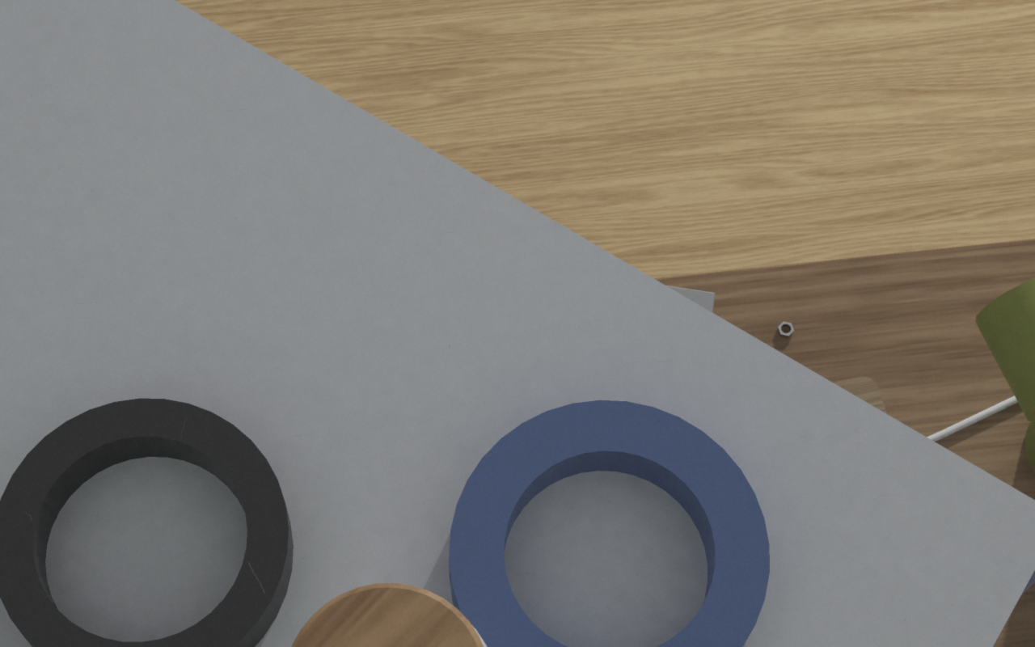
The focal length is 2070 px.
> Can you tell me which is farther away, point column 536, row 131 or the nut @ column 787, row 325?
Point column 536, row 131.
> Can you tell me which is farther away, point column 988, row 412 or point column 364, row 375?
Point column 988, row 412.
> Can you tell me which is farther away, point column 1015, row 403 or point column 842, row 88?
Point column 842, row 88.
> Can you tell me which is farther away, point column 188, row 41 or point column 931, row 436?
Point column 931, row 436.
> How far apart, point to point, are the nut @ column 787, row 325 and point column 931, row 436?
12 cm.
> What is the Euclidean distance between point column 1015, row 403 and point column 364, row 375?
72 cm.
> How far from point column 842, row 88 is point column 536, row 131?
35 cm.
